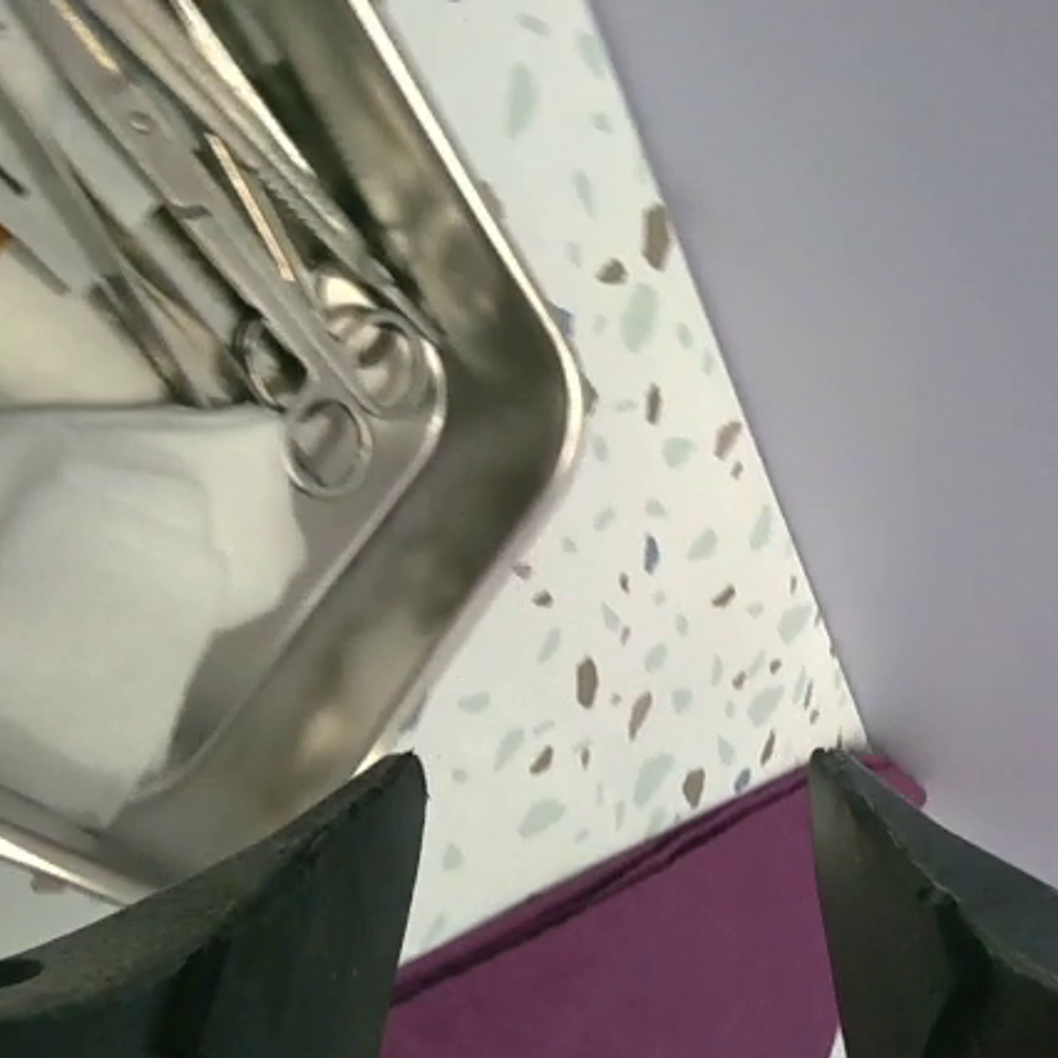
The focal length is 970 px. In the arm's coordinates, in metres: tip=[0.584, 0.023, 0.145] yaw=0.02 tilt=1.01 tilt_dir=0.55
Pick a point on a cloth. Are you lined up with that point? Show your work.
Cloth: at (624, 1036)
Where the gripper would land if lowered straight down: (211, 595)
Error right in the picture ≈ 0.159 m
Error up in the picture ≈ -0.277 m
Picture right, in the arm's axes = (cos(yaw), sin(yaw)) = (cos(0.02), sin(0.02)) = (1.000, 0.020)
Picture up, in the arm's axes = (-sin(yaw), cos(yaw)) = (-0.020, 1.000)
Move = error right · picture right + error up · picture up = 0.159 · (1.000, 0.020) + (-0.277) · (-0.020, 1.000) = (0.165, -0.274) m
New position = tip + move = (0.584, 0.023) + (0.165, -0.274) = (0.749, -0.251) m
Distance to move = √(0.165² + (-0.274)²) = 0.320 m
Lined up (within 0.02 m)? 0.320 ≥ 0.02, so no
